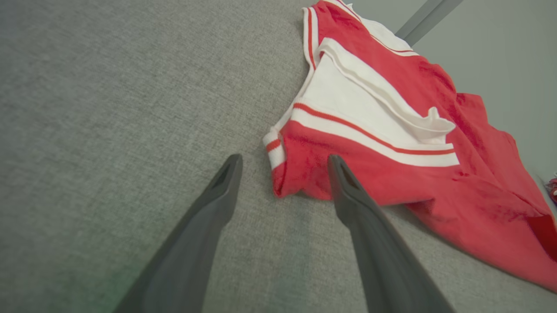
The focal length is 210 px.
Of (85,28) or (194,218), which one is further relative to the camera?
(85,28)

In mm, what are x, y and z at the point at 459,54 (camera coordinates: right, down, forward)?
(528, -279, 597)

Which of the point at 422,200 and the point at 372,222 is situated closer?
the point at 372,222

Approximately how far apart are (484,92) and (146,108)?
3.079 ft

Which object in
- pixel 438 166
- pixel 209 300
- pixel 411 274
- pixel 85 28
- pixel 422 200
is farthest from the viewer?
pixel 438 166

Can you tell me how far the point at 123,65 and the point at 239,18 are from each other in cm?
9.3

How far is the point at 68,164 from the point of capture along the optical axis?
7.8cm

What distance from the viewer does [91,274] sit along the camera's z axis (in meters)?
0.070

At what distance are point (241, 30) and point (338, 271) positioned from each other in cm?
16.6

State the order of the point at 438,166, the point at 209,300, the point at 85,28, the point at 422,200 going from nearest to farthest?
the point at 209,300, the point at 85,28, the point at 422,200, the point at 438,166

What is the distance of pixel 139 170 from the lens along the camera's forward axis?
3.45 inches

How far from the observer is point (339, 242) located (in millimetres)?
112

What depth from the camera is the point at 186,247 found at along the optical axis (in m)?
0.062

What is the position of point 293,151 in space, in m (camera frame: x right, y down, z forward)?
(0.008, 0.001, 0.109)

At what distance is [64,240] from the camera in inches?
2.75

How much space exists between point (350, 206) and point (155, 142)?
0.087 meters

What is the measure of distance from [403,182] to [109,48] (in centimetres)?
18.1

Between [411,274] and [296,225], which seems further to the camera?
[296,225]

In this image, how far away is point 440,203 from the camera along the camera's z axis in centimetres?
14.3

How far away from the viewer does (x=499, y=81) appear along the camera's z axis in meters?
0.624

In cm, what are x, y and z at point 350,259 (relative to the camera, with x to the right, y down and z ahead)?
(3.8, 5.9, 11.1)

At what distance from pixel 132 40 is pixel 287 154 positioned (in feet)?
0.342

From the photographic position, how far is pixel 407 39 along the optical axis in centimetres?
60.0
